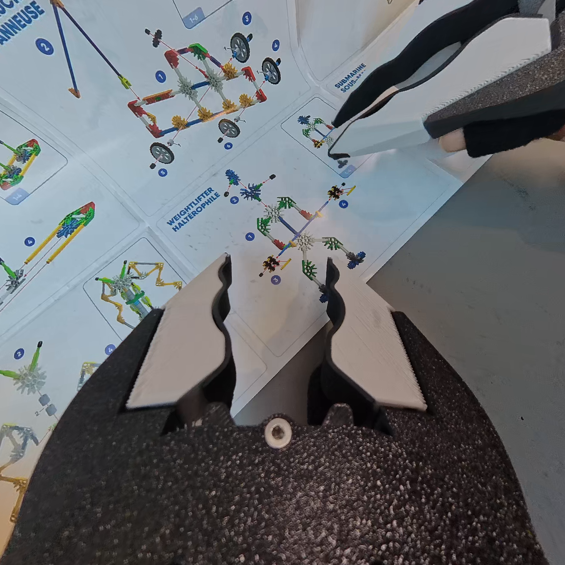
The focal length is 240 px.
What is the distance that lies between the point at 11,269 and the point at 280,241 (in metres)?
0.192

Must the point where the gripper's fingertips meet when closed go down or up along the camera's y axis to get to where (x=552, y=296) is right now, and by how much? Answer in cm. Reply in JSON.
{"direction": "down", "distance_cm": 2.4}

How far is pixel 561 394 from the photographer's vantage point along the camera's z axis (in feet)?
0.466

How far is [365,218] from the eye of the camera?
0.176m

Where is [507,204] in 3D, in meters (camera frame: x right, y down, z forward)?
(0.165, -0.057, 0.174)

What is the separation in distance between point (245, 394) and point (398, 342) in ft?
0.348

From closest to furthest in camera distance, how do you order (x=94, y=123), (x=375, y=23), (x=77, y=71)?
1. (x=77, y=71)
2. (x=94, y=123)
3. (x=375, y=23)

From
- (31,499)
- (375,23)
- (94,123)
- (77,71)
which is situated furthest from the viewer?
(375,23)

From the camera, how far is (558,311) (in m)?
0.154

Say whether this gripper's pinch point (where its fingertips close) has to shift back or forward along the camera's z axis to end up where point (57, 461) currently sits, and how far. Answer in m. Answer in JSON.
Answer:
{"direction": "back", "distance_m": 0.102}

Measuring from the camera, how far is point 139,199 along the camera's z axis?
0.600 ft

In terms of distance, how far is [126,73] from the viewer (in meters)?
0.153

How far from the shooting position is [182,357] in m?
0.074

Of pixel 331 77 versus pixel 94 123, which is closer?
pixel 94 123

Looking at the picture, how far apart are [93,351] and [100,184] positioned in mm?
123

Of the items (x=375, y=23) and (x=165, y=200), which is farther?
(x=375, y=23)

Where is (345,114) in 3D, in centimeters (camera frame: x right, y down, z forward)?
(4.3, -11.4, 16.1)

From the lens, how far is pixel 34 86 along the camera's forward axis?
136 millimetres

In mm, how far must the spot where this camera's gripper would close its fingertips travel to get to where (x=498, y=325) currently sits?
146

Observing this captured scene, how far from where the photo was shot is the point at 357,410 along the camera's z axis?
67mm

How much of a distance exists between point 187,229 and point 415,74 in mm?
174

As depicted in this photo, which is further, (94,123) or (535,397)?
(94,123)

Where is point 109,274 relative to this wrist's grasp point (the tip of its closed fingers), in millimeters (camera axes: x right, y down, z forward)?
(-123, 9, 17)

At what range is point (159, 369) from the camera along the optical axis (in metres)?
0.070

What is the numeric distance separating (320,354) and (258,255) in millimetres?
80

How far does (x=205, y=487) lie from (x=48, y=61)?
0.216 metres

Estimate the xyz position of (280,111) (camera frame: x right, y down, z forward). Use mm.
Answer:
(-2, -145, 201)
